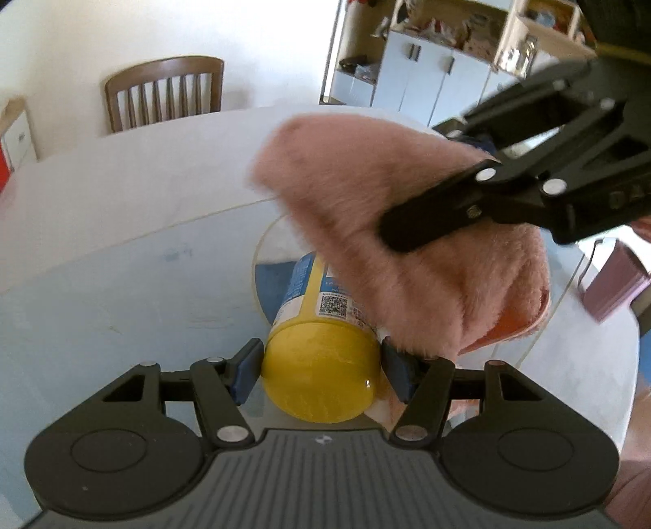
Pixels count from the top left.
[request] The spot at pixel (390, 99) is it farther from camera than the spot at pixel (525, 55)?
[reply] Yep.
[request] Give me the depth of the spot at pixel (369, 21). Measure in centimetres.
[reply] 200.8
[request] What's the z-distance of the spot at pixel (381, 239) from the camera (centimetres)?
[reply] 12.4
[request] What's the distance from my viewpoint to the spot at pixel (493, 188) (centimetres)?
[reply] 8.5
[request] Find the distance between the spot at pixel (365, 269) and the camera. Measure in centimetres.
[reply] 12.7
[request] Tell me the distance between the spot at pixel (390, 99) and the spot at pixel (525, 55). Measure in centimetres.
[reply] 121.0
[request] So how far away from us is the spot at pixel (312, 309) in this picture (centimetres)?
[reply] 13.9
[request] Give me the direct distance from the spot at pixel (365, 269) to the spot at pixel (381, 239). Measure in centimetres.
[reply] 1.4
